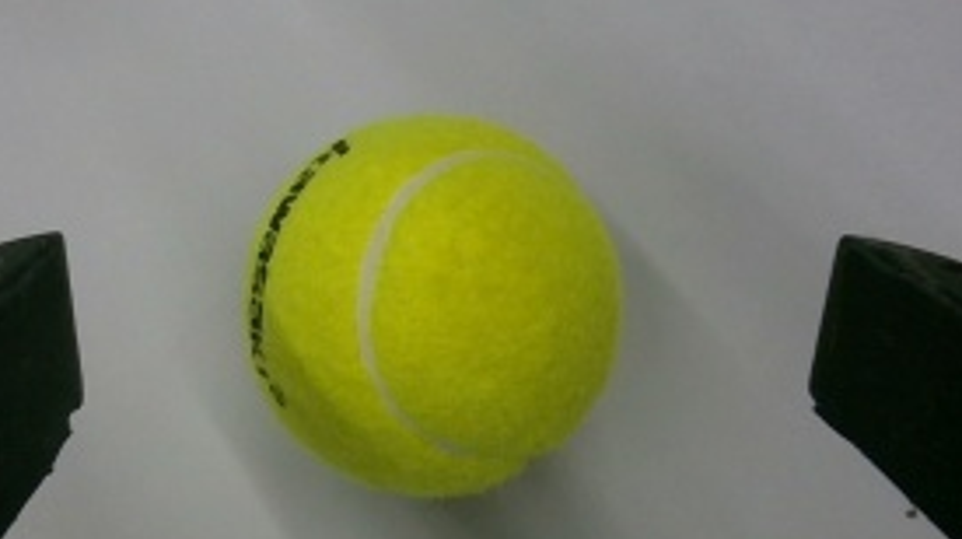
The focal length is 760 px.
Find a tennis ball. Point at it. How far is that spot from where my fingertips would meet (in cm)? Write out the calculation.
Where the fingertips would meet: at (440, 257), depth ≈ 11.2 cm
Tennis ball: at (435, 278), depth ≈ 10.7 cm
Forward = object depth - fingertip depth = 10.7 - 11.2 = -0.5 cm
Right of the fingertips ≈ -0.1 cm
Down from the fingertips ≈ 0.3 cm
Straight-line distance = √(forward² + right² + down²) = √((-0.5)² + (-0.1)² + 0.3²) = 0.6 cm
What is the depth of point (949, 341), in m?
0.073
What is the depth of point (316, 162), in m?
0.128
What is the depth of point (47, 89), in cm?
20.0
